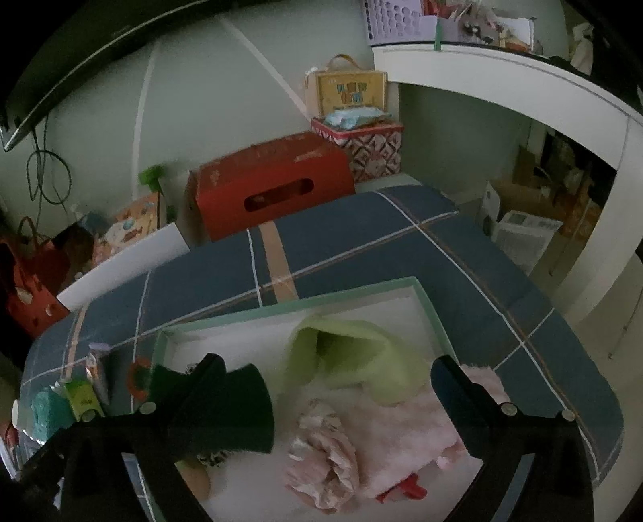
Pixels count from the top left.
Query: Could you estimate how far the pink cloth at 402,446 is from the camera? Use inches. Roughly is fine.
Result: Approx. 5 in
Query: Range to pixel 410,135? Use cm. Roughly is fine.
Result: Approx. 74 cm
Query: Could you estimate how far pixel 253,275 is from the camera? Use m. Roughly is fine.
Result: Approx. 0.32 m
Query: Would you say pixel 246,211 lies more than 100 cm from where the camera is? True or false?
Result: False
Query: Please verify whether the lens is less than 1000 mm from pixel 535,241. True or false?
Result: True
